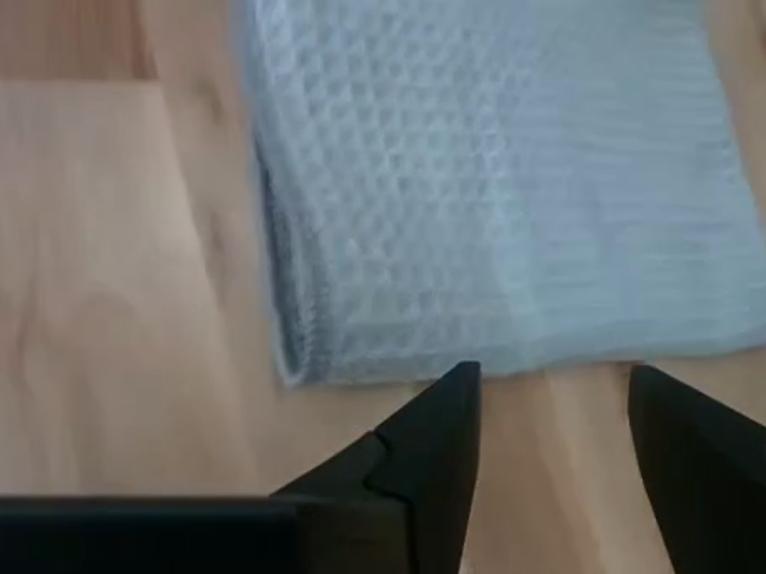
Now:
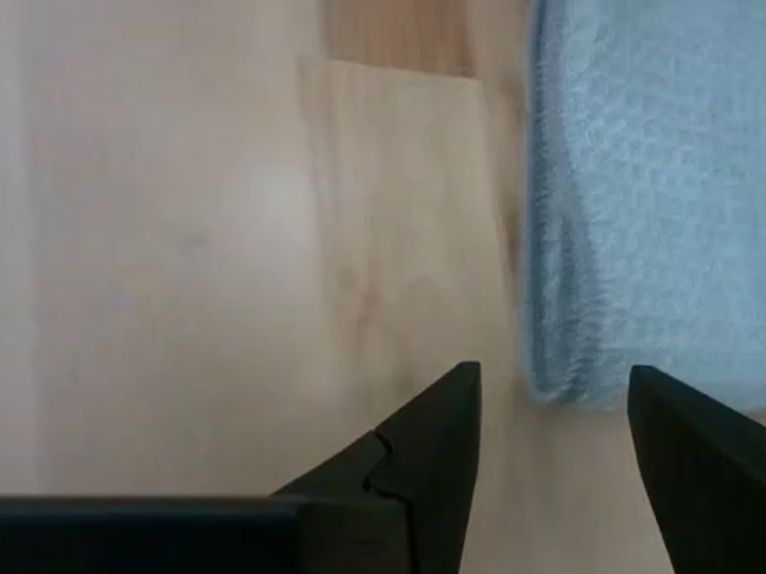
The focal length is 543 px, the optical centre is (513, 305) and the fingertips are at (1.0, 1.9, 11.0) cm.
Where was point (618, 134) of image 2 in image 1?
[347, 125]
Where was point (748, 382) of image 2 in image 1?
[526, 340]
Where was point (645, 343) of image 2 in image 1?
[389, 318]
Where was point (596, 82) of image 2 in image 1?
[311, 79]
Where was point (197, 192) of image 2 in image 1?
out of view
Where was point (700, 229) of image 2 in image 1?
[455, 204]
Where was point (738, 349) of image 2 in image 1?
[507, 311]
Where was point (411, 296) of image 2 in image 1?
[84, 310]
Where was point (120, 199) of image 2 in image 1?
out of view
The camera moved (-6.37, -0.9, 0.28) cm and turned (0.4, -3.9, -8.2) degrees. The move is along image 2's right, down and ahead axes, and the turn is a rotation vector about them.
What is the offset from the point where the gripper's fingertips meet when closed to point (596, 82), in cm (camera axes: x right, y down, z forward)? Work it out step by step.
Match in image 1: (311, 79)
Lens distortion: small
Corrected for the turn = (311, 79) rotated by (-0.4, 3.9, 8.2) degrees = (385, 65)
Disparity in x = 385 − 596 = -211 px
Pixels from centre = 385 − 513 = -128 px
Depth = (focal length × move right − pixels from centre × move ahead) / disparity = (543 × (-6.37) − (-128) × 0.28) / (-211) = (-3458.91 − (-35.84)) / (-211) = -3423.07 / (-211) = 16.2 cm
Right of the camera = (x − centre x) × depth / focal length = (596 − 513) × 16.2 / 543 = 2.5 cm
Down from the camera = (y − centre y) × depth / focal length = (82 − 305) × 16.2 / 543 = -6.7 cm
From the fingertips = (right, down, depth) − fingertips = (2.5, -6.7, 16.2) − (1.0, 1.9, 11.0) = (1.5, -8.6, 5.2) cm
Is that point where the fingertips would close? no
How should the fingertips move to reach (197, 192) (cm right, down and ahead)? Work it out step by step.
Match in image 1: out of view, so can't triangulate
Depth ≈ 10.4 cm
Right of the camera = (x − centre x) × depth / focal length = (197 − 513) × 10.4 / 543 = -6.1 cm
Down from the camera = (y − centre y) × depth / focal length = (192 − 305) × 10.4 / 543 = -2.2 cm
From the fingertips = (right, down, depth) − fingertips = (-6.1, -2.2, 10.4) − (1.0, 1.9, 11.0) = (-7.1, -4.1, -0.6) cm
Is that point where the fingertips would close? no
